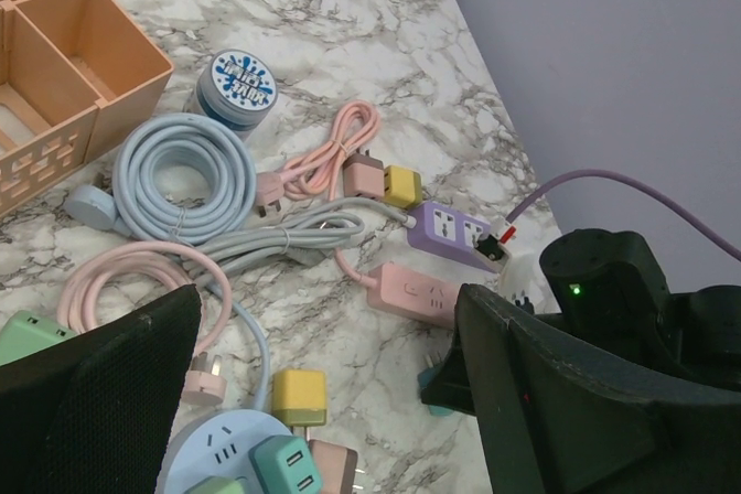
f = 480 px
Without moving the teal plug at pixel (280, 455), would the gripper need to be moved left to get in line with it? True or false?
True.
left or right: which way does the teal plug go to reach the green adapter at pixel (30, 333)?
left
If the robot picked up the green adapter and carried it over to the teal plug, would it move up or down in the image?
down
